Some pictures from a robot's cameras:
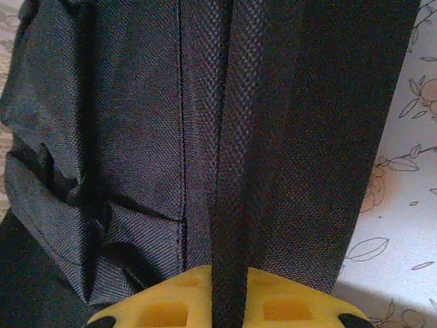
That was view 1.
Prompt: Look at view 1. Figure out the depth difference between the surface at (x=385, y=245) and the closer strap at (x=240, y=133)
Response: approximately 3.1 in

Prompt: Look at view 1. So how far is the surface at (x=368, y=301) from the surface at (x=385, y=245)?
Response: approximately 1.1 in

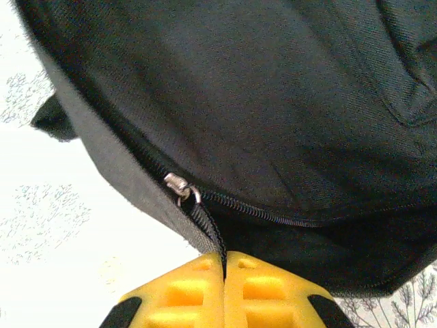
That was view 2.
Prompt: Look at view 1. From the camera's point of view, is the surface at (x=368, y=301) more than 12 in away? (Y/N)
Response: N

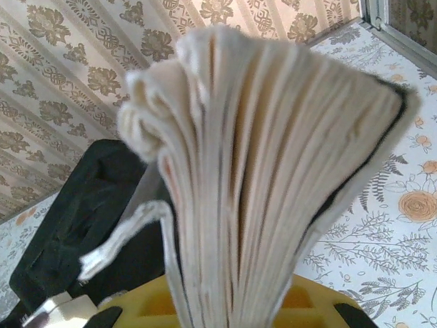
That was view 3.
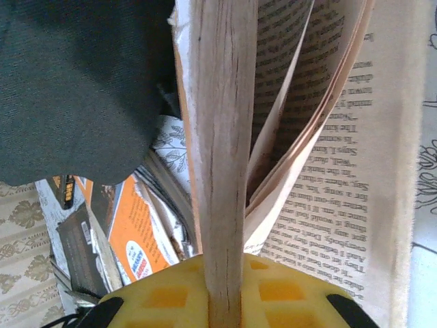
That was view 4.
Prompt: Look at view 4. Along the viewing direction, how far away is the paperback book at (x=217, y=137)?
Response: approximately 2.3 in

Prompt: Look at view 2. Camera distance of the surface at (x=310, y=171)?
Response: approximately 7.2 in

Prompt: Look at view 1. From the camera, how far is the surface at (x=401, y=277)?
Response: approximately 5.2 in

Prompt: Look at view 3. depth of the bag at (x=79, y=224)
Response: approximately 16.6 in

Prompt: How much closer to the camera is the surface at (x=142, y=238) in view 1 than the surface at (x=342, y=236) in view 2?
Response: 1.4 in

